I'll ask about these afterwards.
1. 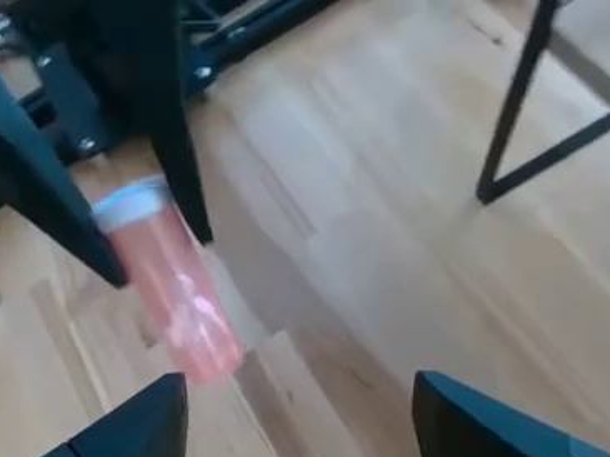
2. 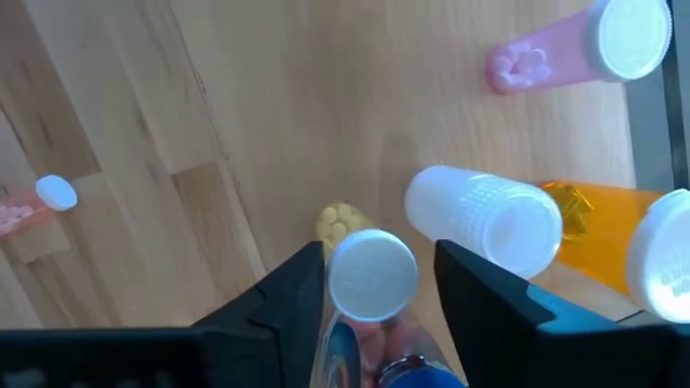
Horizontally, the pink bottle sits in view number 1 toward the left.
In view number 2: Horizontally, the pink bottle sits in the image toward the left.
